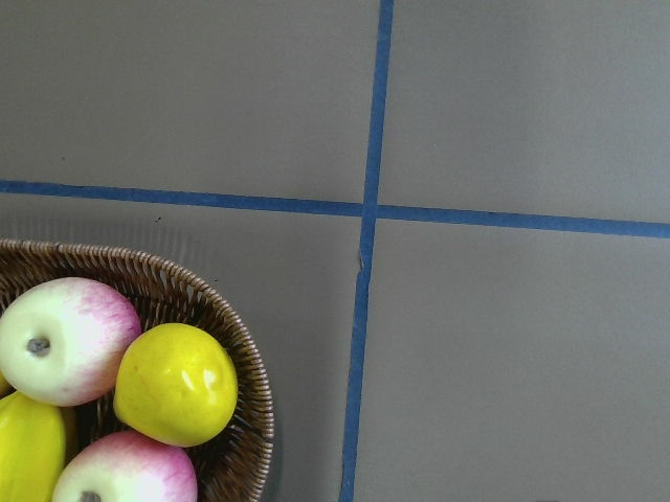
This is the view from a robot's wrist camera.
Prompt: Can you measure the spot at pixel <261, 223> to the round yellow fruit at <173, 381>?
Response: 5.2 inches

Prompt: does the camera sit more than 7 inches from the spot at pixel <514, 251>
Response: yep

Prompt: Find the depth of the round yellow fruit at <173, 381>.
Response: 10.7 inches

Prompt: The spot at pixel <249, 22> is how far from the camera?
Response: 14.4 inches

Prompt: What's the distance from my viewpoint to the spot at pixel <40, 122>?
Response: 14.9 inches

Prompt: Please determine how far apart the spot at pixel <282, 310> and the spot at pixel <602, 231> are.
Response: 9.1 inches

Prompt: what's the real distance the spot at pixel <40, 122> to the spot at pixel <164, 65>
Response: 4.3 inches

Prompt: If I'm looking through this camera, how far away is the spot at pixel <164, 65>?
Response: 14.6 inches

